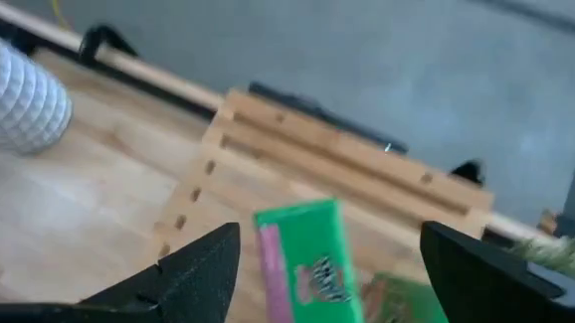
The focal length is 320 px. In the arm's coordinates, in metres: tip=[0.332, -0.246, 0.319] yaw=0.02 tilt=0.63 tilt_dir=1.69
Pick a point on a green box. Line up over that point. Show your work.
Green box: pixel (307, 268)
Spot straight below the gripper: (333, 241)
Gap right in the picture ≈ -0.011 m
Gap up in the picture ≈ -0.012 m
Picture right, in the arm's axes = (cos(yaw), sin(yaw)) = (cos(0.02), sin(0.02)) = (1.000, 0.020)
Picture up, in the arm's axes = (-sin(yaw), cos(yaw)) = (-0.020, 1.000)
Move = gap right · picture right + gap up · picture up = -0.011 · (1.000, 0.020) + (-0.012) · (-0.020, 1.000) = (-0.011, -0.012) m
Target = tip + move = (0.332, -0.246) + (-0.011, -0.012) = (0.321, -0.258) m
Distance to move = √((-0.011)² + (-0.012)²) = 0.016 m
Lined up already (within 0.02 m)? 0.016 < 0.02, so yes
